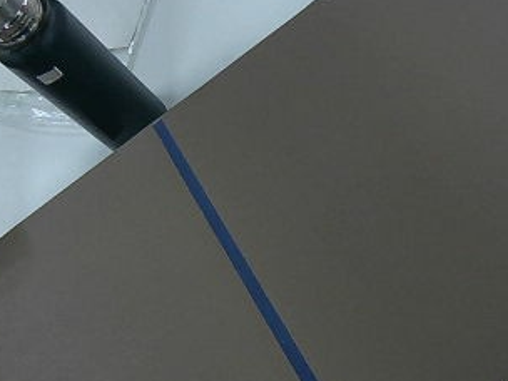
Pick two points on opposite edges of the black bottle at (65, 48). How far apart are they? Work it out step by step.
Real size: about 6.6 cm
Edge pixels: (31, 85), (85, 28)
Size in the image = sqrt((85 - 31)^2 + (85 - 28)^2) = 79 px
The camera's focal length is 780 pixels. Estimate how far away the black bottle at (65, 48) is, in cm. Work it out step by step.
Distance from the camera = focal length * real size / size in the image = 780 * 6.6 / 79 = 65.2 cm
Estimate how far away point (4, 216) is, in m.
0.812
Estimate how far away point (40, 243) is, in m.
0.653
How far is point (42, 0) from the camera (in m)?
0.628
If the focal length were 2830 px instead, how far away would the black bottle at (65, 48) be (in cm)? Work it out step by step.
Distance from the camera = focal length * real size / size in the image = 2830 * 6.6 / 79 = 236.4 cm
